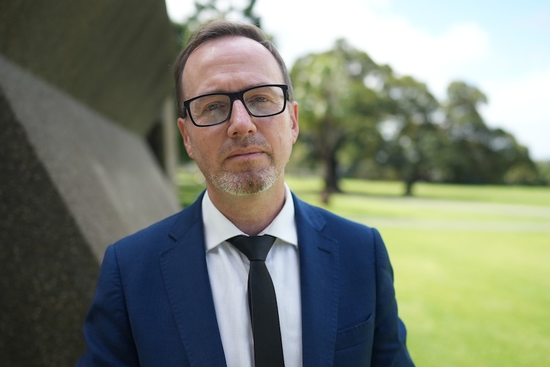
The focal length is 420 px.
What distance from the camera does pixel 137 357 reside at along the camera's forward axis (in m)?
1.70

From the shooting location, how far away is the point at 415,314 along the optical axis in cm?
702

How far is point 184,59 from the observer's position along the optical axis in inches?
75.1

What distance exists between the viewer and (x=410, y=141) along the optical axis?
3967 centimetres

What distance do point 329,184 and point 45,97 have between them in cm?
3827

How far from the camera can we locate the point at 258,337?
5.30 ft

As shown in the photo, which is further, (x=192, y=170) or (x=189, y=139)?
(x=192, y=170)

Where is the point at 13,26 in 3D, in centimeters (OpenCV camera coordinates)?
(-160, -96, 255)

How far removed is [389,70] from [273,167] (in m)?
46.9

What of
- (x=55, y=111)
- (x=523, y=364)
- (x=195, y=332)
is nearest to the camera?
(x=195, y=332)

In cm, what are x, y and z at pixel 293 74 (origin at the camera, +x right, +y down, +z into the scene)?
(181, -1054, 4030)

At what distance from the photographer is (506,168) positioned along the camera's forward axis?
35.0m

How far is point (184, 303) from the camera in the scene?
5.47 ft

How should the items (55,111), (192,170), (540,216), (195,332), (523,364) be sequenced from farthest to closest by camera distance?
(192,170), (540,216), (523,364), (55,111), (195,332)

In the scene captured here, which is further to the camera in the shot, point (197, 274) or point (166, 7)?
point (166, 7)

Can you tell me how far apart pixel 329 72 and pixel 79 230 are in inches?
1317

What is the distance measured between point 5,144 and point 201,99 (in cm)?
145

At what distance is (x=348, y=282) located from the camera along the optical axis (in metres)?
1.80

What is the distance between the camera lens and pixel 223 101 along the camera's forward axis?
1.73 metres

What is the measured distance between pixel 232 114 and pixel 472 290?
8331 mm

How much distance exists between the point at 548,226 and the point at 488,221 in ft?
9.09

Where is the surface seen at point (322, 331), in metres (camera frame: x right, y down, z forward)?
(0.19, 0.59, 1.66)

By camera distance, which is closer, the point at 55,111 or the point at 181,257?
the point at 181,257
